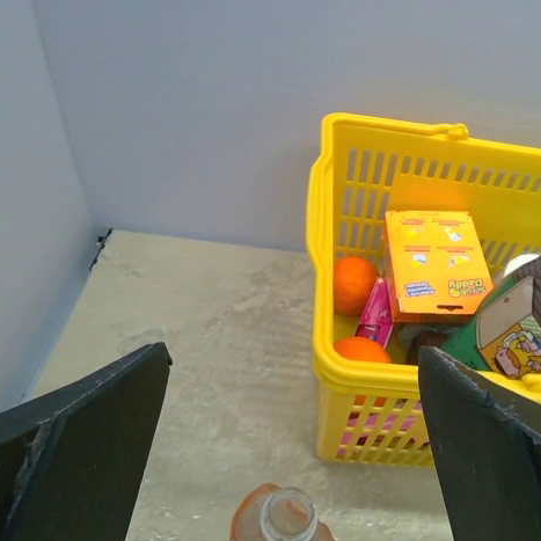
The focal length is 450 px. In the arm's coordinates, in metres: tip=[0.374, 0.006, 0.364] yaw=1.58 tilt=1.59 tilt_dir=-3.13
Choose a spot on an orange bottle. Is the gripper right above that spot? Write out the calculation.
Orange bottle: pixel (277, 521)
Going straight down, the gripper lands at: (270, 495)
Error right in the image ≈ 0.005 m
Error up in the image ≈ -0.014 m
Image right, in the arm's axes = (cos(yaw), sin(yaw)) = (cos(1.58), sin(1.58)) = (-0.009, 1.000)
Image up, in the arm's axes = (-sin(yaw), cos(yaw)) = (-1.000, -0.009)
Move = error right · image right + error up · image up = 0.005 · (-0.009, 1.000) + (-0.014) · (-1.000, -0.009) = (0.014, 0.005) m
Goal = tip + move = (0.374, 0.006) + (0.014, 0.005) = (0.388, 0.011) m
Length of the move = √(0.014² + 0.005²) = 0.015 m
Lined up (within 0.02 m)? 0.015 < 0.02, so yes
